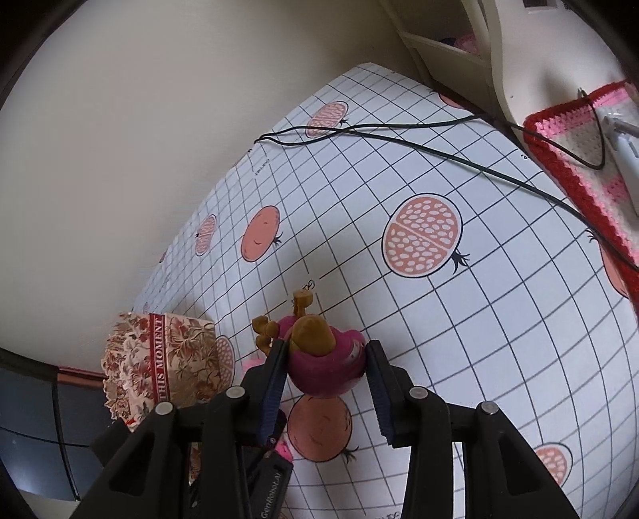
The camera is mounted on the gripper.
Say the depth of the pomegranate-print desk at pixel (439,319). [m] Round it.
0.15 m

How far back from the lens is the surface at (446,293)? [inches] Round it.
6 in

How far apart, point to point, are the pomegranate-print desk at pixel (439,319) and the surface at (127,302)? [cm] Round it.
85 cm

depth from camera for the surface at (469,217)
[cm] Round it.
15 cm

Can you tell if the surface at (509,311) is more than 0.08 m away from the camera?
yes

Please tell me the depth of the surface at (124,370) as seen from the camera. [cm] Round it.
17 cm

